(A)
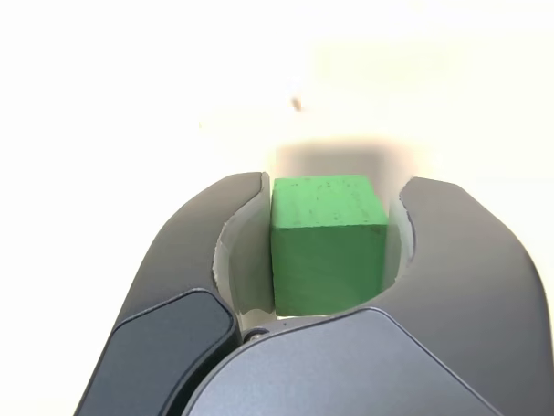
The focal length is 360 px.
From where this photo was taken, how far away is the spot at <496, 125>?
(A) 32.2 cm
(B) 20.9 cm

B

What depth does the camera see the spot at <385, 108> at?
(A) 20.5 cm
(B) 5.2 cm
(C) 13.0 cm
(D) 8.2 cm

A

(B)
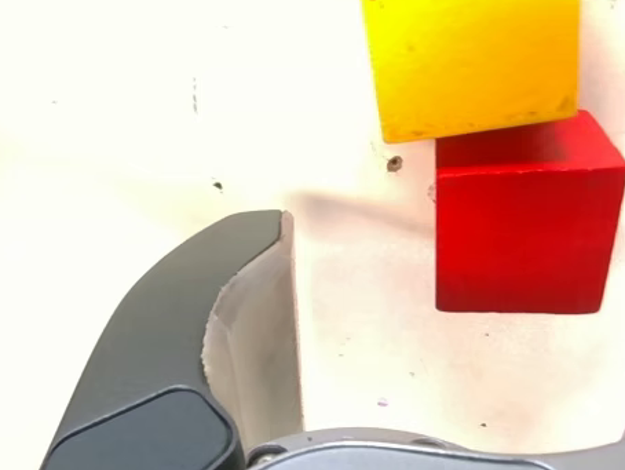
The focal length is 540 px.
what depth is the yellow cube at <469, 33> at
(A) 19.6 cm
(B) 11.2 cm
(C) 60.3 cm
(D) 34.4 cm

B

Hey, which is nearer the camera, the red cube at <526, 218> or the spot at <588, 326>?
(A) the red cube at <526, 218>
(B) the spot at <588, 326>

A

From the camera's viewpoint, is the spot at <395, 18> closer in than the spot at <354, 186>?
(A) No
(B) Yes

B

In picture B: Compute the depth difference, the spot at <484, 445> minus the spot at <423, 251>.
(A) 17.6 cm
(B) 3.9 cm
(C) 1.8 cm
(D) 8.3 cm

B

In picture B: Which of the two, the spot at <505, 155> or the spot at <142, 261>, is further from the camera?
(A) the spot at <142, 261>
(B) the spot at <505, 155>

A

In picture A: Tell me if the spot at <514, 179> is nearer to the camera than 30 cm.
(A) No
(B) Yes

B

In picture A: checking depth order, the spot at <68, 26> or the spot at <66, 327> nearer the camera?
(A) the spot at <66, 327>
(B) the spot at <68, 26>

B

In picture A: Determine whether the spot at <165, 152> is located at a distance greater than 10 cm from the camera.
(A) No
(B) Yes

B

